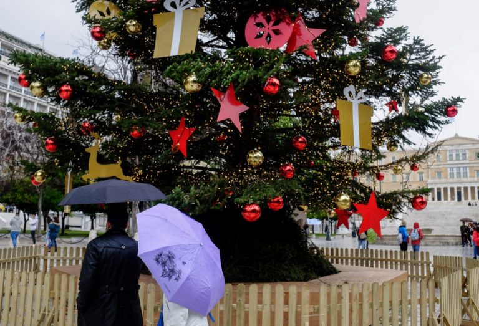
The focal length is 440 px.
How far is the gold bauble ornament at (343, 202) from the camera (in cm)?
687.5
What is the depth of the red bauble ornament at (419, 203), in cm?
749.6
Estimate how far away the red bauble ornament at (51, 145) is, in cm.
692.2
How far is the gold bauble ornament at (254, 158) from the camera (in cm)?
636.7
